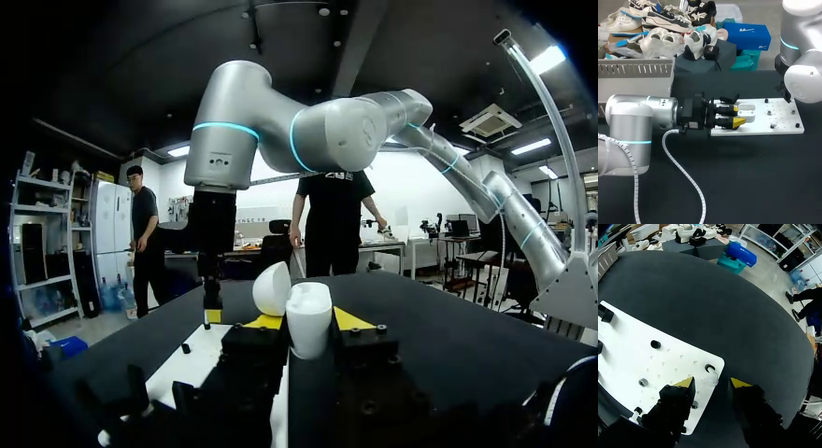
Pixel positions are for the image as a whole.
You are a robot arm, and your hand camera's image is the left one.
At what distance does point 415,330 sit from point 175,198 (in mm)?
3968

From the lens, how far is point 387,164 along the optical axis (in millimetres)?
3165

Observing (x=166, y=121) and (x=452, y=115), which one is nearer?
(x=166, y=121)

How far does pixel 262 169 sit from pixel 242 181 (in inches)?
123.70

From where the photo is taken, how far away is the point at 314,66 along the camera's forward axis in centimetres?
208.5

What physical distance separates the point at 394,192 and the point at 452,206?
1.378 m

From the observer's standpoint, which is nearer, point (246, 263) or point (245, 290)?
point (245, 290)

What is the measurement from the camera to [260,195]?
3072mm

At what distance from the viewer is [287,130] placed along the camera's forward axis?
0.219 metres

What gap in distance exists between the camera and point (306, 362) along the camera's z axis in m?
0.208

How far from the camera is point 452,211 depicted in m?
3.183

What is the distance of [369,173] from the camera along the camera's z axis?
314.4 centimetres

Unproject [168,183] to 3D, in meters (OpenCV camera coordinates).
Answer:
(-2.816, -1.013, 3.002)

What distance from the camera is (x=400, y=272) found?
7.822ft

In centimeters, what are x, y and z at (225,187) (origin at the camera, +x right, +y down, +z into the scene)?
(-10.8, -5.9, 22.1)

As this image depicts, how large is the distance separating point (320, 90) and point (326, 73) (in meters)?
0.394

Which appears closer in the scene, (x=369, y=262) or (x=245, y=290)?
(x=245, y=290)
